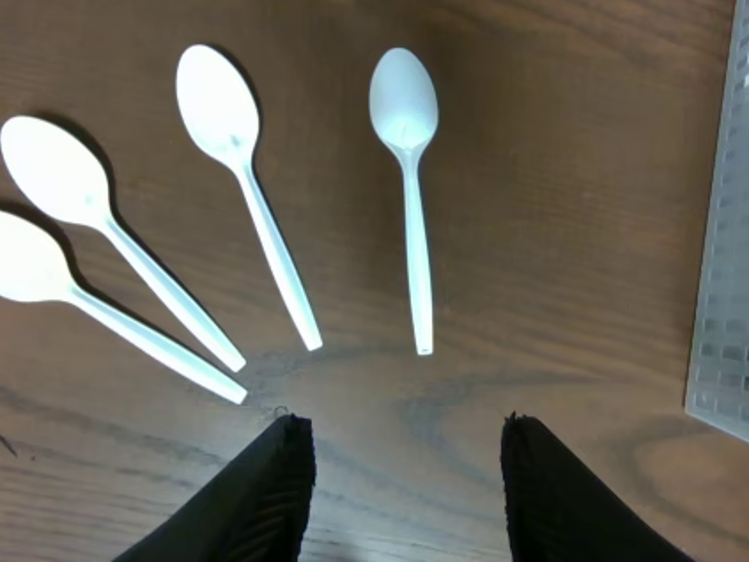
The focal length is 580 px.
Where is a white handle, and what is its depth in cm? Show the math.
Location: (154, 343)
Edges: (71, 294), (243, 397)
Size in the image = sqrt((243 - 71)^2 + (397 - 294)^2) = 200 px
Real size: about 10.2 cm
Depth = focal length * real size / size in the image = 580 * 10.2 / 200 = 29.6 cm
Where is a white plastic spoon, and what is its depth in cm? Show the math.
Location: (55, 169)
Edges: (7, 121), (245, 360)
Size in the image = sqrt((245 - 7)^2 + (360 - 121)^2) = 337 px
Real size: about 17.2 cm
Depth = focal length * real size / size in the image = 580 * 17.2 / 337 = 29.6 cm
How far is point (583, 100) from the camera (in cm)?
33.0
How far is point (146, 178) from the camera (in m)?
0.304
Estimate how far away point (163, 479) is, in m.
0.289
